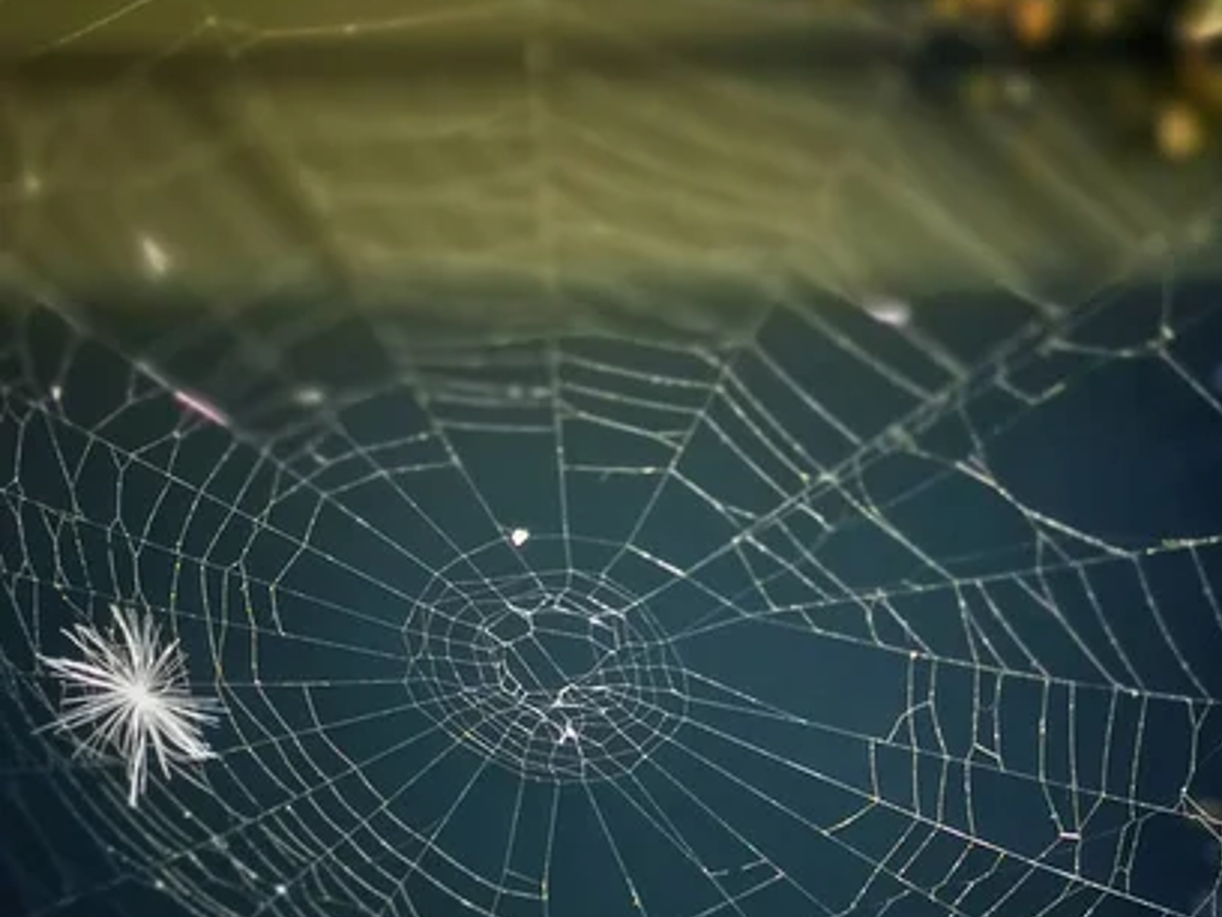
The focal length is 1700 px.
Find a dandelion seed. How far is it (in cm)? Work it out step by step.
Pixel: (130, 699)
Endpoints: (82, 627), (175, 762)
Size in the image = sqrt((175 - 82)^2 + (762 - 627)^2) = 164 px
True size ≈ 2.0 cm
Depth = focal length * true size / size in the image = 1700 * 2.0 / 164 = 20.7 cm
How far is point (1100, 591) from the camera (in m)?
0.189
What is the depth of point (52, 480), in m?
0.200
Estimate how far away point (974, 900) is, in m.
0.210
